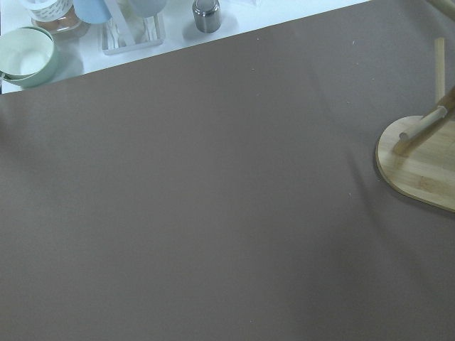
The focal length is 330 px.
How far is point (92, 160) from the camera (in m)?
0.53
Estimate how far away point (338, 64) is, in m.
0.55
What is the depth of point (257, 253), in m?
0.46
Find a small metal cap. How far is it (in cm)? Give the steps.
Position in the image: (206, 10)
Edge pixels: (194, 16), (220, 16)
Apparent span = 220 - 194 = 26 px
Physical span: about 5.3 cm
Distance from the camera = focal length * physical span / apparent span = 330 * 5.3 / 26 = 67.3 cm
